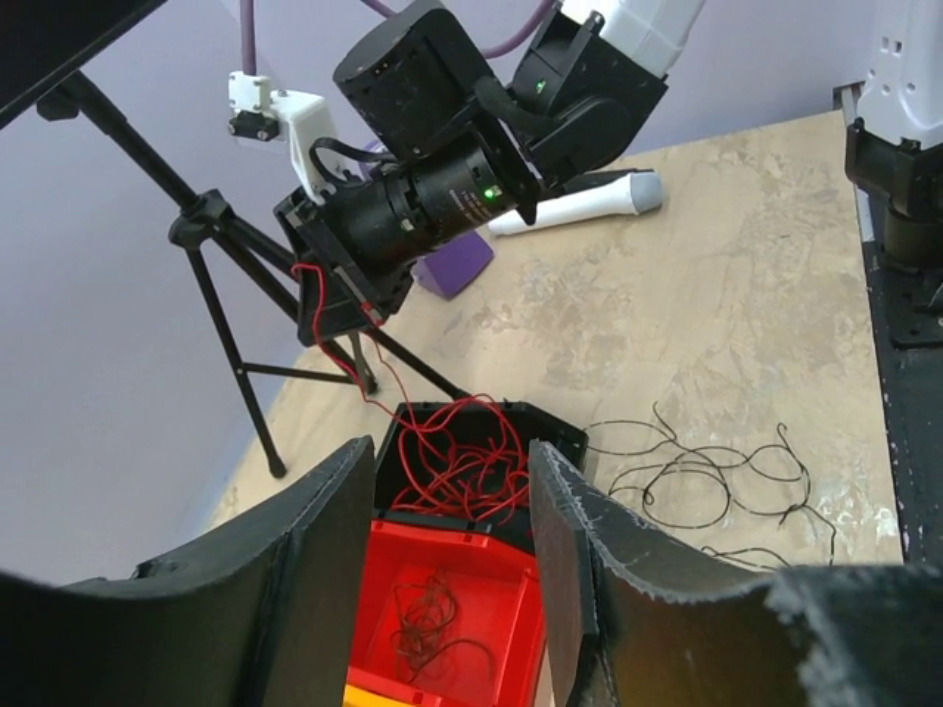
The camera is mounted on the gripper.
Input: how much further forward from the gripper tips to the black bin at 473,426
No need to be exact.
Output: I'd say 23 centimetres.
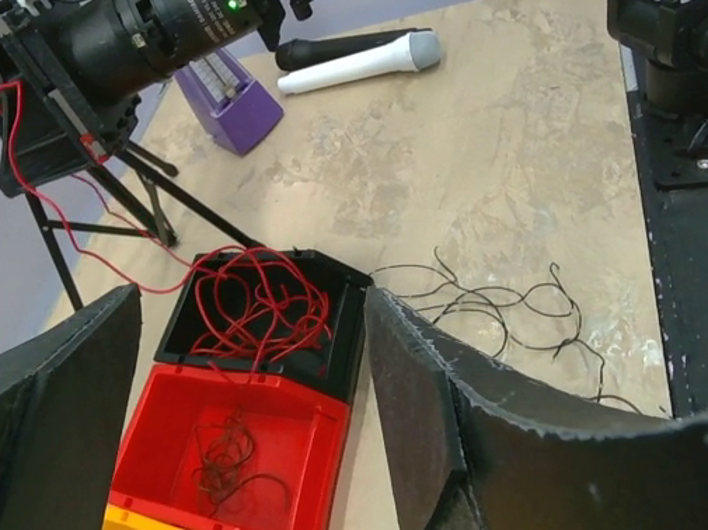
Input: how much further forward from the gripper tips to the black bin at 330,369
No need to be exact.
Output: I'd say 13 centimetres.
